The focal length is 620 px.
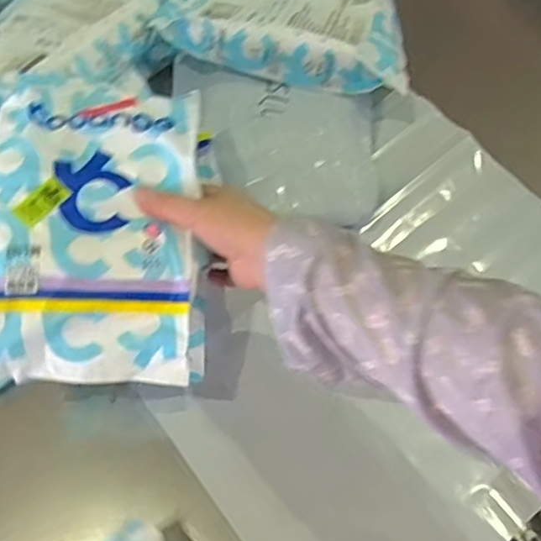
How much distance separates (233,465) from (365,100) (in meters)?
0.412

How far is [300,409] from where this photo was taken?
563 millimetres

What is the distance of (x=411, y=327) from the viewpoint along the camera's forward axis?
38.8cm

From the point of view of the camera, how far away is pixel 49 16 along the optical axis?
0.681m

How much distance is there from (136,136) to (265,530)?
0.345 metres

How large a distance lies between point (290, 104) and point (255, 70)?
58 millimetres

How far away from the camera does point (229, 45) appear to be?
0.655 m

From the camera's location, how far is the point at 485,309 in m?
0.374

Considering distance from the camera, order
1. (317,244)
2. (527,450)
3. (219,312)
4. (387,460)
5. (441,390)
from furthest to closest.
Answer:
1. (219,312)
2. (387,460)
3. (317,244)
4. (441,390)
5. (527,450)

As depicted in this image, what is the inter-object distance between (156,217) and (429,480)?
0.326 m

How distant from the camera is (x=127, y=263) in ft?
1.585

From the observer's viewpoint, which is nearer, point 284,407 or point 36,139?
point 36,139

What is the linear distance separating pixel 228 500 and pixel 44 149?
32.9cm

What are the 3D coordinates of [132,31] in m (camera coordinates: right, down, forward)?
(-0.155, -0.269, 0.699)

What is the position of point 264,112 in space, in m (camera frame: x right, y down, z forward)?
(-0.007, -0.168, 0.659)

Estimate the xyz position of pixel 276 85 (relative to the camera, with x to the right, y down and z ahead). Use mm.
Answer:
(7, -203, 679)

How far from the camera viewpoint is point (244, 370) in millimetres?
581

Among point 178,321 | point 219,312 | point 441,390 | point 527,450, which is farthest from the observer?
point 219,312

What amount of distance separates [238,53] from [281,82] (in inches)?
2.18

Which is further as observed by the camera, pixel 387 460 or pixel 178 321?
pixel 387 460

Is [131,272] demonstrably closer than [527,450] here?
No

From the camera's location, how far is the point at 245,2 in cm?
71.3

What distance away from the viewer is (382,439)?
0.550 meters
